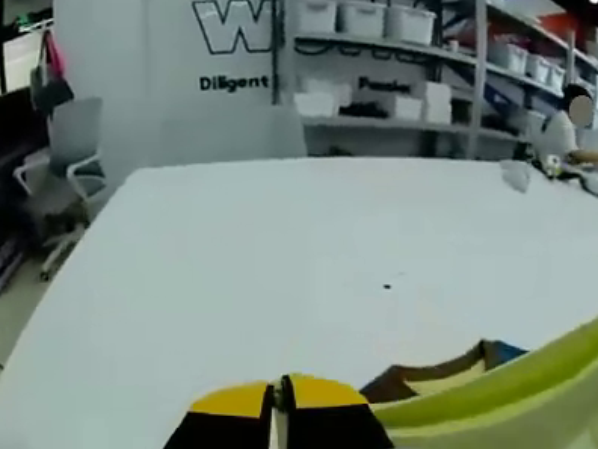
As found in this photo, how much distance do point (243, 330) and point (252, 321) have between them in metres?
0.02

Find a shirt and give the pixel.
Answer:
[518, 401]

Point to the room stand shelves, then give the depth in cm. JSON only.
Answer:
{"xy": [390, 38], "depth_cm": 185.3}

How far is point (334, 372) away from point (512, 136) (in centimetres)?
296.8

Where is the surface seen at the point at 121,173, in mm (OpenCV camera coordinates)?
(-1383, -417, 2223)

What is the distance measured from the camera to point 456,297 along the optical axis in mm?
391

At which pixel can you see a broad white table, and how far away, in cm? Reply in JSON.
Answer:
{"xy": [269, 250], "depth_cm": 48.1}

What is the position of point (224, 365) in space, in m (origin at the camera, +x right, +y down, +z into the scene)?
(-0.071, 0.139, 0.288)

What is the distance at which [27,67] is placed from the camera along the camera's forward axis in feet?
6.49

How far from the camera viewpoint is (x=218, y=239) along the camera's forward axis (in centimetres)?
50.4

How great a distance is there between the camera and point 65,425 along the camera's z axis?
190 millimetres

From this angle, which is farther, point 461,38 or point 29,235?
point 461,38

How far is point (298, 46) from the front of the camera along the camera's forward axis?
2.27 metres

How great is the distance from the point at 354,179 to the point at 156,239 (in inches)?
19.39

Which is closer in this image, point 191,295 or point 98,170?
point 191,295

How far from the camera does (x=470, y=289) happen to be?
1.325 ft

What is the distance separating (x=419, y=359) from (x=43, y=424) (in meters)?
0.39

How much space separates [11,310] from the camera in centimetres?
117.7

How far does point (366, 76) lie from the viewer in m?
2.50

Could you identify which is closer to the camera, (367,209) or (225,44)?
(367,209)
